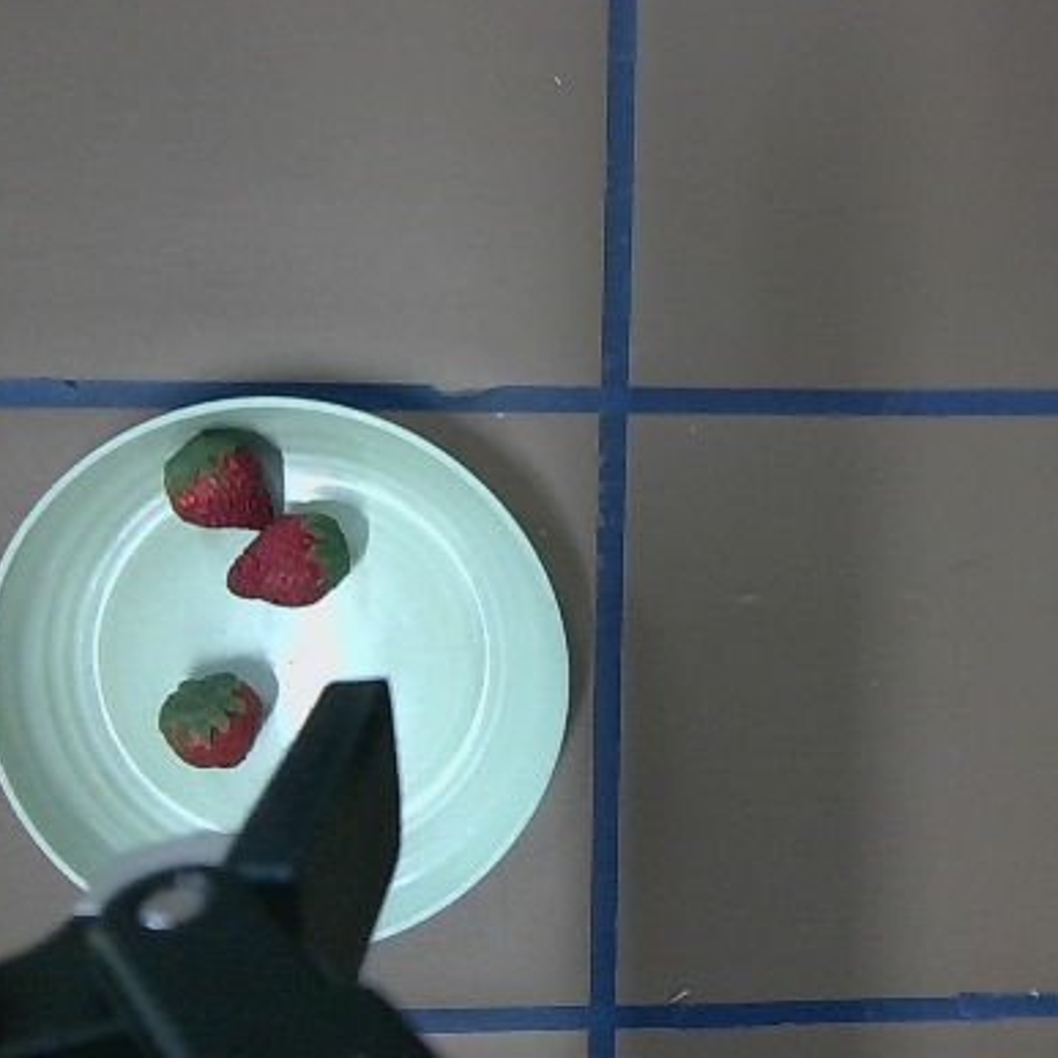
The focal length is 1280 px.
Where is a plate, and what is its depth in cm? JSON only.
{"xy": [107, 608], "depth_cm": 44.8}
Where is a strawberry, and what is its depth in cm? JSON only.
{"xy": [296, 559], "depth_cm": 42.6}
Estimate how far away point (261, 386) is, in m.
0.451
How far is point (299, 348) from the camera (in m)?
0.450
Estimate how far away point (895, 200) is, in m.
0.455
